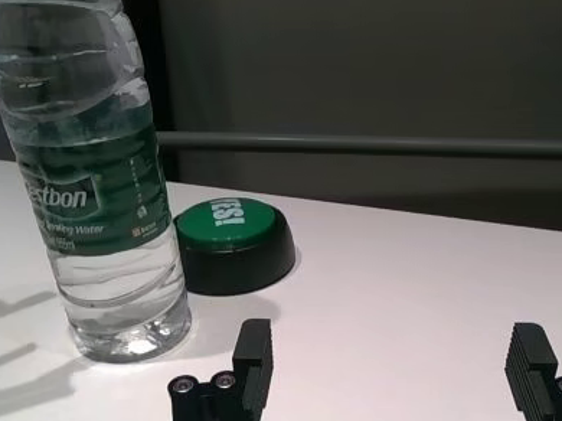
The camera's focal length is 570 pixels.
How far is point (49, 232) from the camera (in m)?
0.251
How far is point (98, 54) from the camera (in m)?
0.221
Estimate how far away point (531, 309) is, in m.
0.330
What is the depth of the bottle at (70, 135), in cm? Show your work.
Actual span: about 5.6 cm
Edge pixels: (15, 150), (150, 116)
Span in the image = sqrt((150 - 15)^2 + (150 - 116)^2) = 139 px
Distance from the camera = focal length * actual span / span in the image = 570 * 5.6 / 139 = 23.0 cm
